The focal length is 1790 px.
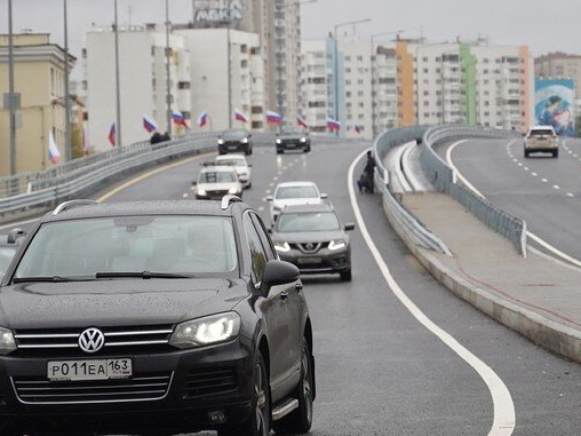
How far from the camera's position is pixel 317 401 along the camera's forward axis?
15.1 meters

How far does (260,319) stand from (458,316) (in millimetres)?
16455

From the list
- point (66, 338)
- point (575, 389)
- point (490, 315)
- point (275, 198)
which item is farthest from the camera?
point (275, 198)

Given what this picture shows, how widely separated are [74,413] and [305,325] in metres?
3.01

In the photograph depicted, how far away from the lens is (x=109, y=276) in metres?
11.4

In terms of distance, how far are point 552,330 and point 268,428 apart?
943 cm

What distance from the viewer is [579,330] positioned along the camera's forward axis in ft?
64.7

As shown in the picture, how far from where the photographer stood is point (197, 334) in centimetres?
1050

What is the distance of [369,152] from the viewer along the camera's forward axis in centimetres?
7541

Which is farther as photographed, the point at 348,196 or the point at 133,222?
the point at 348,196

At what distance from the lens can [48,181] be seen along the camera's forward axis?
69490 millimetres

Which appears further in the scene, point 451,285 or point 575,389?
point 451,285

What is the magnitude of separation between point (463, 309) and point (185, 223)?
56.6 feet

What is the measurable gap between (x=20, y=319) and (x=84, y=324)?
16.6 inches

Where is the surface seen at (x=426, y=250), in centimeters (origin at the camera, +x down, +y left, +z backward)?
(80, -340, -4497)

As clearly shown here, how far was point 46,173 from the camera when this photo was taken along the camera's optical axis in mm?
70368

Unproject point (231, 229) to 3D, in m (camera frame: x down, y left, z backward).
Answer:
(0.08, 0.40, -12.05)

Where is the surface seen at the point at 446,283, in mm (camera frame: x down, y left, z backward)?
(1292, -3093, -35467)

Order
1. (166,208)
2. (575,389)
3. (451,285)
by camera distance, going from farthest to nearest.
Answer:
(451,285), (575,389), (166,208)

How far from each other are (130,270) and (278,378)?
3.90 ft

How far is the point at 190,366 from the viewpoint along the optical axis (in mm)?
10390

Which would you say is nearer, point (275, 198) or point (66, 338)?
point (66, 338)

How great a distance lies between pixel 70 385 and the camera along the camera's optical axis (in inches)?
408
